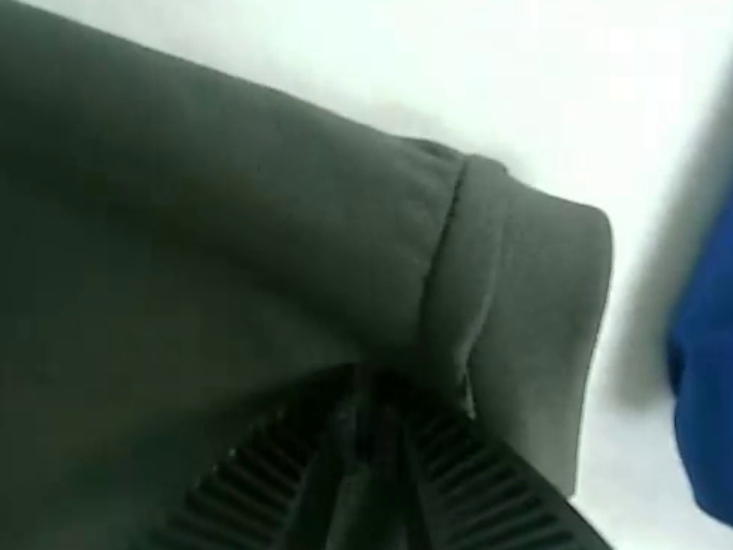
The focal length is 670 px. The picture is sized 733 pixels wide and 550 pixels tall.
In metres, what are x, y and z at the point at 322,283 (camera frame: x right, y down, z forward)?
(-0.008, 0.001, 0.118)

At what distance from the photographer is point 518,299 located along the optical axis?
118mm

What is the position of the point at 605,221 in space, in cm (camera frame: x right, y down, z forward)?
(4.3, -1.0, 11.8)

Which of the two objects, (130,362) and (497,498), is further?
(130,362)

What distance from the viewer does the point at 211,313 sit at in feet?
0.40

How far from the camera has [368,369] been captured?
0.12 metres

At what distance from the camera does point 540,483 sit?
0.10 meters

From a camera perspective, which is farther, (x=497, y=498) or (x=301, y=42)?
(x=301, y=42)

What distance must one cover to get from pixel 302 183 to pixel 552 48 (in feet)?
0.17

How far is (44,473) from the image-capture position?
126 mm

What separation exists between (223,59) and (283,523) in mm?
78

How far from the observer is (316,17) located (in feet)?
0.39

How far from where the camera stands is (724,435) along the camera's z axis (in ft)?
0.35

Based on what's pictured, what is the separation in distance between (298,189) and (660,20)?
7.1 centimetres

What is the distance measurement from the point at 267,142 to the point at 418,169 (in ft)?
0.08

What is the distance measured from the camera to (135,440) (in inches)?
4.94
